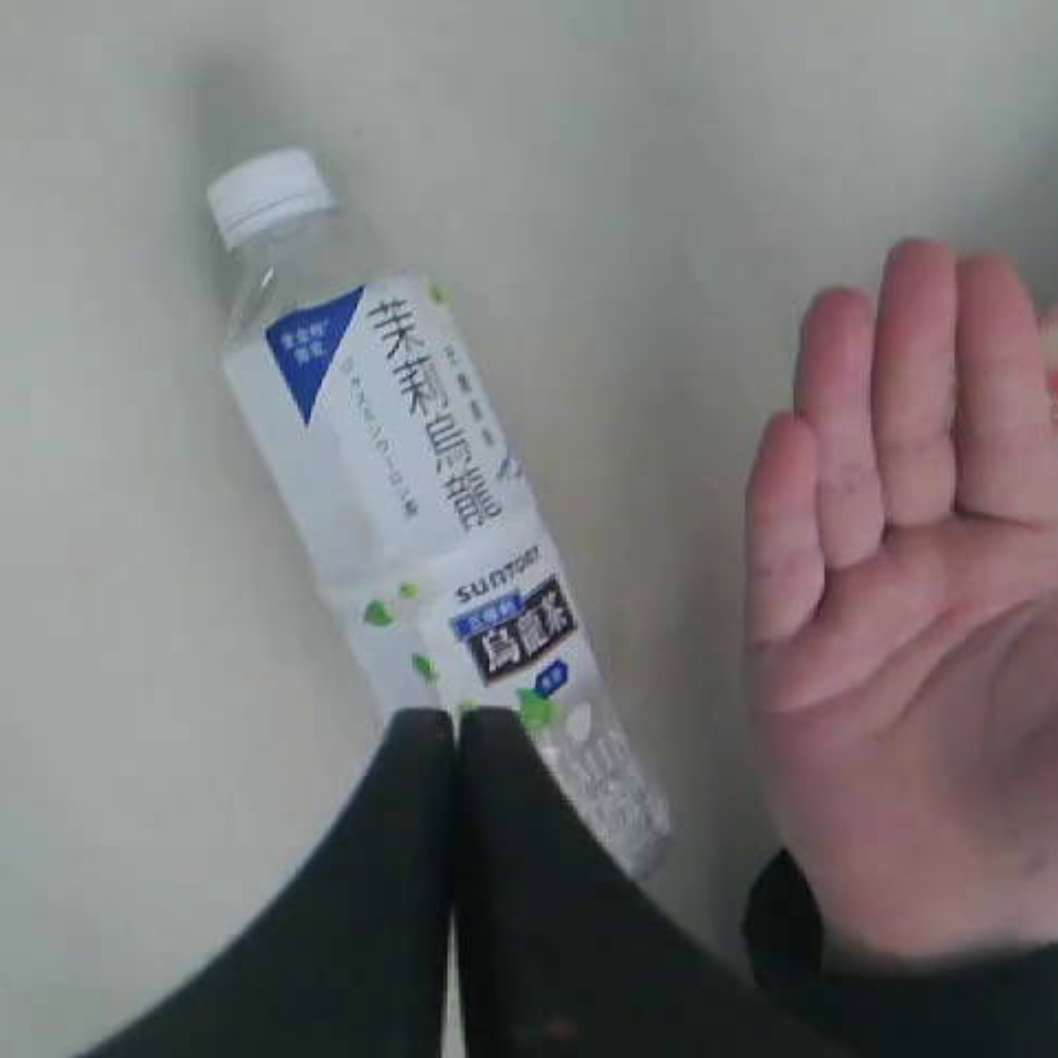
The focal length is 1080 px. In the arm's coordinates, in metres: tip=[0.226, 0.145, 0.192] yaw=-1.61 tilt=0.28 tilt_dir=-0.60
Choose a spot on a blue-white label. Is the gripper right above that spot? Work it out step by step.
Blue-white label: at (422, 497)
Going straight down, the gripper lands at: (351, 548)
Error right in the picture ≈ 0.018 m
Error up in the picture ≈ 0.013 m
Picture right, in the arm's axes = (cos(yaw), sin(yaw)) = (cos(-1.61), sin(-1.61)) = (-0.039, -0.999)
Picture up, in the arm's axes = (-sin(yaw), cos(yaw)) = (0.999, -0.039)
Move = error right * picture right + error up * picture up = 0.018 * (-0.039, -0.999) + 0.013 * (0.999, -0.039) = (0.012, -0.018) m
Goal = tip + move = (0.226, 0.145) + (0.012, -0.018) = (0.238, 0.127) m
Length of the move = sqrt(0.012^2 + (-0.018)^2) = 0.022 m
Lined up (within 0.02 m)? 0.022 >= 0.02, so no
